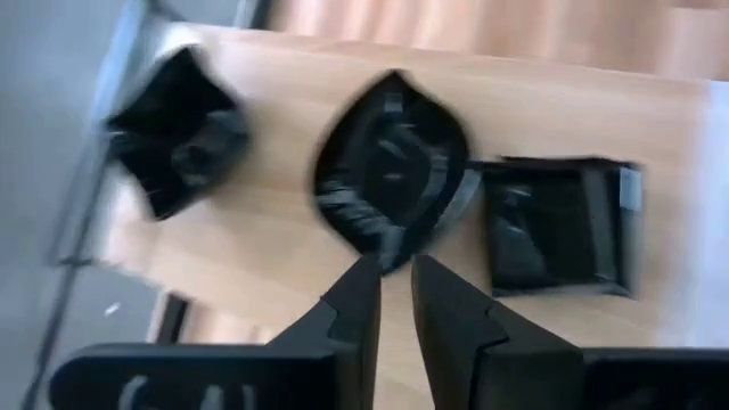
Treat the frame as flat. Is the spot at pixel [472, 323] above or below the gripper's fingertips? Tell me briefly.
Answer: The spot at pixel [472, 323] appears below the gripper's fingertips in the frame.
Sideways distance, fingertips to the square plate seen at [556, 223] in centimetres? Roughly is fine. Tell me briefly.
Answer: Close to 8 centimeters right.
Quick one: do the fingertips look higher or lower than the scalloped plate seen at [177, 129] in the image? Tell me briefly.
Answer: The fingertips are lower in the image.
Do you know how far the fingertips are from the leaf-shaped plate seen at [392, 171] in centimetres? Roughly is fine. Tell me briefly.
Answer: Something like 11 centimeters.
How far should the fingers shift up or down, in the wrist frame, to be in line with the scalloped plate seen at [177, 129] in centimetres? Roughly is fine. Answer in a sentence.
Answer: Nudge it 2 centimeters up.
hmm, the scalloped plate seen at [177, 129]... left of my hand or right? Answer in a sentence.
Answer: That's left.
